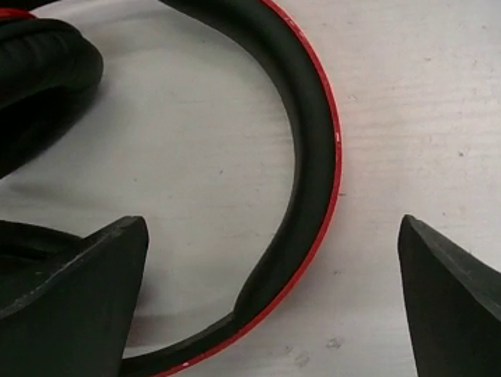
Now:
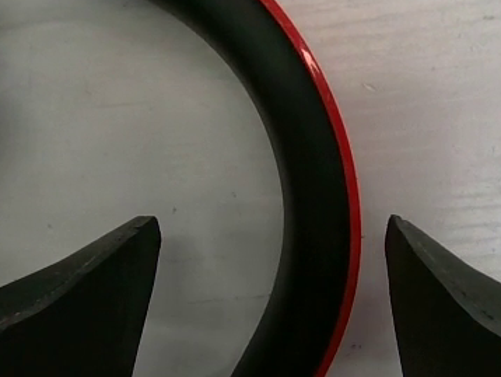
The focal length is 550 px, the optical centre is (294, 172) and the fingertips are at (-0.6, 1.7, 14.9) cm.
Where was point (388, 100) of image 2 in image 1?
[363, 106]
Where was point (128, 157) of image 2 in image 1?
[193, 136]
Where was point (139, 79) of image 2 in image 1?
[206, 86]
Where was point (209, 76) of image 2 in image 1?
[251, 87]
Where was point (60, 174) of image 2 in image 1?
[147, 145]
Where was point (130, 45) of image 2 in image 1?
[204, 65]
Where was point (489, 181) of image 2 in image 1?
[427, 160]
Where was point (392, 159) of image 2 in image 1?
[364, 142]
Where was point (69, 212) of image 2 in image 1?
[150, 171]
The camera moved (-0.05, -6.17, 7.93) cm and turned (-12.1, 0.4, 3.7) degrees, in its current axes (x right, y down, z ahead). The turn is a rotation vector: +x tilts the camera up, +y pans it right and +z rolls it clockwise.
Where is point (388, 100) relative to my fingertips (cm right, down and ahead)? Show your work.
Match in image 1: (363, 106)
Lens distortion: small
With the camera's turn undone = (363, 106) rotated by (12.1, -0.4, -3.7) degrees = (354, -21)
Parallax in y = -21 - 100 = -121 px
Pixels from centre = -21 - 172 = -193 px
Depth = (focal length × move down - pixels from centre × move ahead) / parallax = (550 × (-6.17) - (-193) × 7.93) / (-121) = (-3393.5 - (-1530.49)) / (-121) = -1863.01 / (-121) = 15.4 cm
Right of the camera = (x - centre x) × depth / focal length = (388 - 294) × 15.4 / 550 = 2.6 cm
Down from the camera = (y - centre y) × depth / focal length = (100 - 172) × 15.4 / 550 = -2.0 cm
From the fingertips = (right, down, depth) - fingertips = (2.6, -2.0, 15.4) - (-0.6, 1.7, 14.9) = (3.2, -3.7, 0.5) cm
Would closing now pinch that exact spot? no
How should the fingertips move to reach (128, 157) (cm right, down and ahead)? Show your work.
Match in image 1: (193, 136)
Lens distortion: small
With the camera's turn undone = (193, 136) rotated by (12.1, -0.4, -3.7) degrees = (179, 23)
Parallax in y = 23 - 157 = -134 px
Pixels from centre = 23 - 172 = -149 px
Depth = (focal length × move down - pixels from centre × move ahead) / parallax = (550 × (-6.17) - (-149) × 7.93) / (-134) = (-3393.5 - (-1181.57)) / (-134) = -2211.93 / (-134) = 16.5 cm
Right of the camera = (x - centre x) × depth / focal length = (128 - 294) × 16.5 / 550 = -5.0 cm
Down from the camera = (y - centre y) × depth / focal length = (157 - 172) × 16.5 / 550 = -0.5 cm
From the fingertips = (right, down, depth) - fingertips = (-5.0, -0.5, 16.5) - (-0.6, 1.7, 14.9) = (-4.4, -2.2, 1.6) cm
Would closing now pinch that exact spot? no
